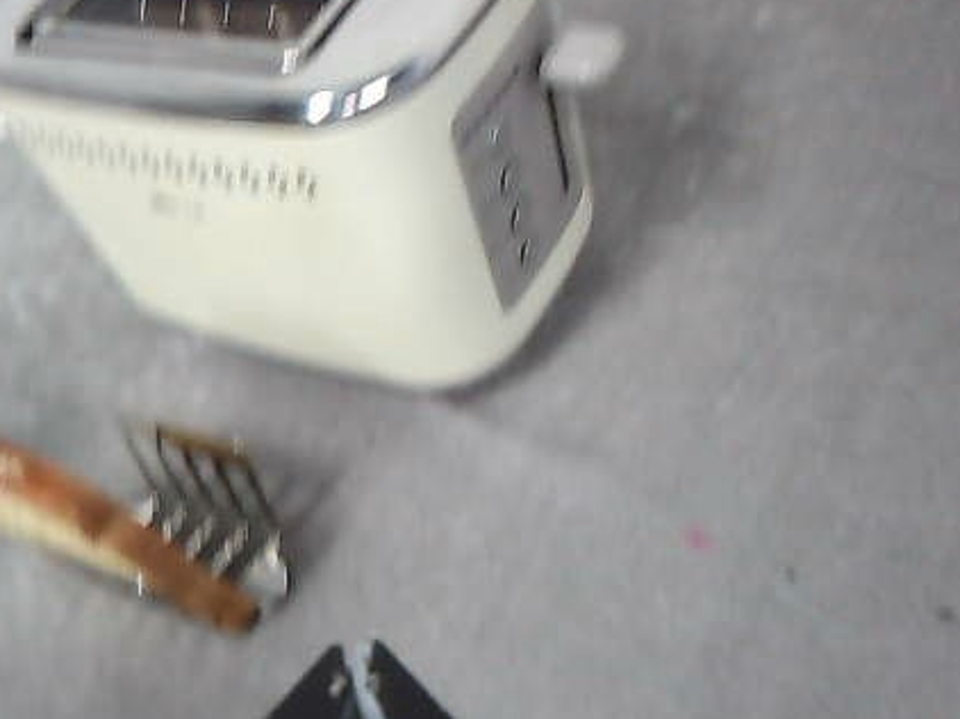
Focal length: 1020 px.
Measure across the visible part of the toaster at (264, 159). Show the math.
Actual span ≈ 25.3 cm
Endpoints: (30, 159), (585, 159)
Span in pixels = 585 − 30 = 555 px
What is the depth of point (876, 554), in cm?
38.8
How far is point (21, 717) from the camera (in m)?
0.465
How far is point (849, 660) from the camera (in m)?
0.369
